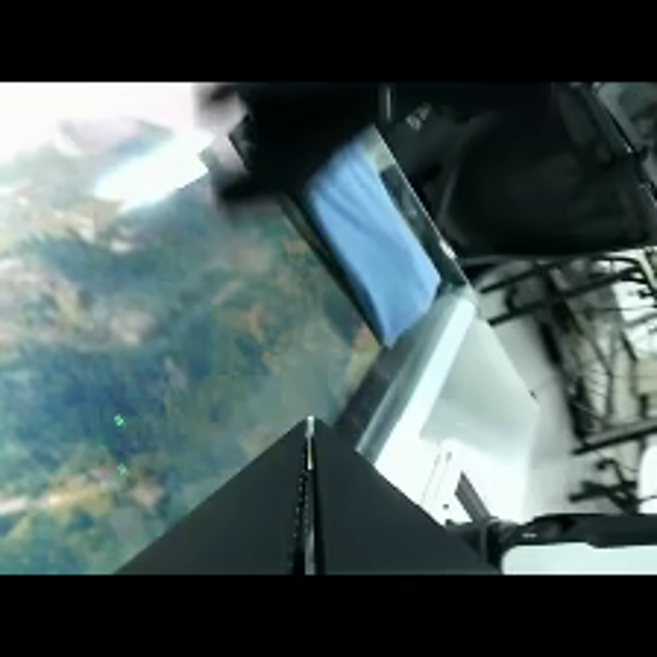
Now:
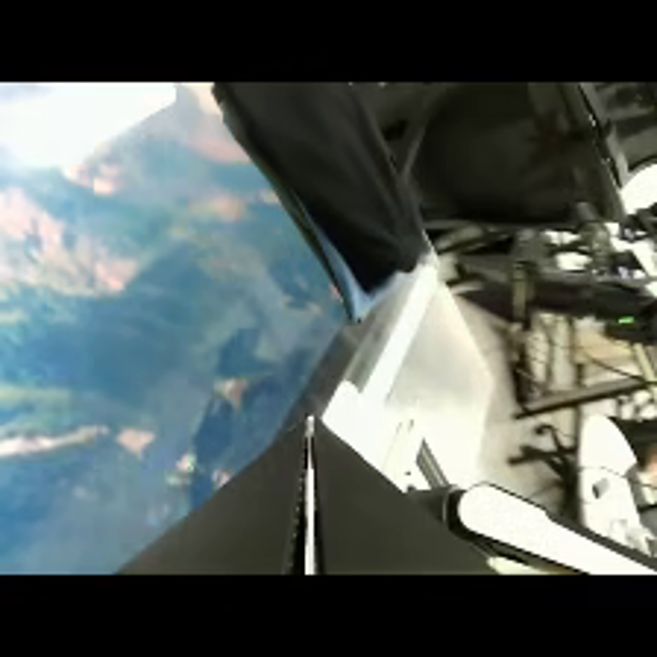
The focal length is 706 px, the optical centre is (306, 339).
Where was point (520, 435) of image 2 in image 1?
[581, 471]
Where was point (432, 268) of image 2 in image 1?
[467, 300]
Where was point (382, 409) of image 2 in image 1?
[418, 441]
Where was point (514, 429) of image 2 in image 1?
[574, 465]
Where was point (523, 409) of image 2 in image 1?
[583, 443]
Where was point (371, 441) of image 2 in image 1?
[408, 478]
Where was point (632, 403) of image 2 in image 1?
out of view
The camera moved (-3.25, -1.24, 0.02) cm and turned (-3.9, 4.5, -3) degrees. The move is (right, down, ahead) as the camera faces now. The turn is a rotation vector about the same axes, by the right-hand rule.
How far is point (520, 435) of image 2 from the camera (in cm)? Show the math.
Same point in image 1: (581, 471)
Lens distortion: small
With the camera's turn undone = (581, 471) rotated by (3.9, -4.5, 3) degrees = (511, 431)
Parallax in x = 511 - 520 = -9 px, too small to triangulate
Depth ≈ 361.4 cm
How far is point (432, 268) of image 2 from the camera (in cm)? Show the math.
Same point in image 1: (467, 300)
Lens distortion: small
With the camera's turn undone = (467, 300) rotated by (3.9, -4.5, 3) degrees = (413, 259)
Parallax in x = 413 - 432 = -19 px
Pixels from centre = 413 - 306 = 107 px
Depth = (focal length · move right - pixels from centre · move ahead) / parallax = (706 · (-3.25) - 107 · 0.02) / (-19) = (-2294.5 - 2.14) / (-19) = -2296.64 / (-19) = 120.9 cm
